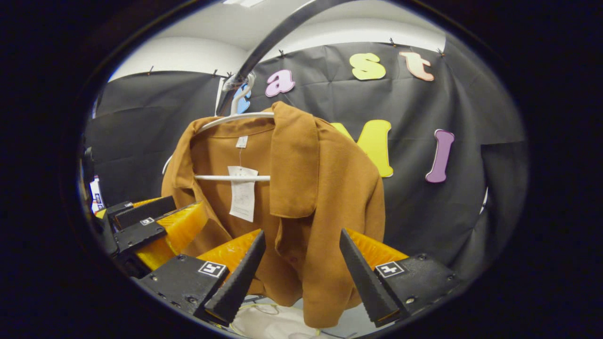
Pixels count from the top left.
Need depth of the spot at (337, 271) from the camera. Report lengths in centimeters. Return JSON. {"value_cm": 15.6}
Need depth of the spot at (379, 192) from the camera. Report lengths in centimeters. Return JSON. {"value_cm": 15.9}
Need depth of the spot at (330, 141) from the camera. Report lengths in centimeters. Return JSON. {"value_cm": 16.8}
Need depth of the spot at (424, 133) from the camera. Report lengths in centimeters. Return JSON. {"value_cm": 49.6}
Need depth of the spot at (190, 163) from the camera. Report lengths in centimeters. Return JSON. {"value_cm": 18.9}
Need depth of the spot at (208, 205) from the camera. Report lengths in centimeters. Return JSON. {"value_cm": 20.2}
